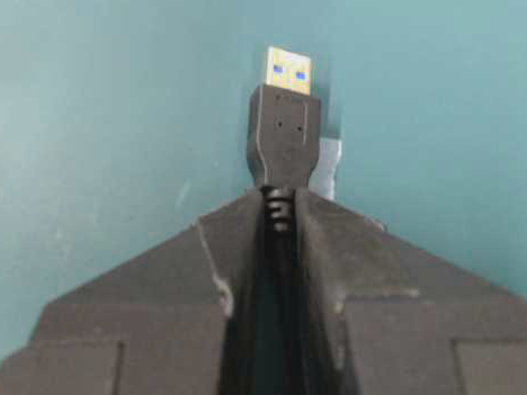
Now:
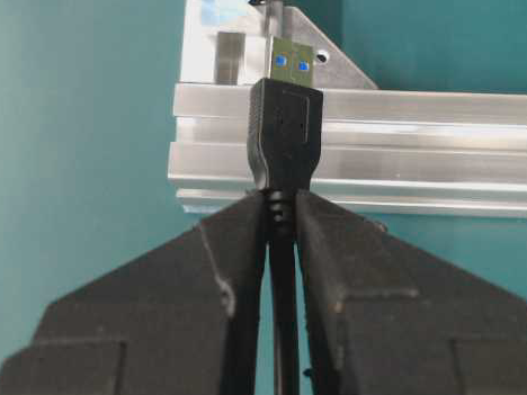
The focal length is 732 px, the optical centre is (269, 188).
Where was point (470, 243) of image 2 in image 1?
out of view
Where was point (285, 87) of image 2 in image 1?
moved
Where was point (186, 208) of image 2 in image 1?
out of view
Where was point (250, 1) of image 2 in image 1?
out of view
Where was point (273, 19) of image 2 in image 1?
out of view
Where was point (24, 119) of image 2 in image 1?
out of view
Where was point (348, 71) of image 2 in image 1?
out of view
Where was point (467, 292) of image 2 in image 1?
on the gripper
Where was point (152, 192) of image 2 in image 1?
out of view
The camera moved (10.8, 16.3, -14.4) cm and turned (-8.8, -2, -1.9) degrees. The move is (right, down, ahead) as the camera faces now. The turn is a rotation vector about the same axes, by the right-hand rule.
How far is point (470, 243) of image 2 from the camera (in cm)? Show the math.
Same point in image 1: out of view, so can't triangulate
Estimated depth ≈ 22.5 cm
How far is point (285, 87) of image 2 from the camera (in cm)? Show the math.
Same point in image 1: it moved, so can't triangulate
Estimated depth ≈ 16.5 cm
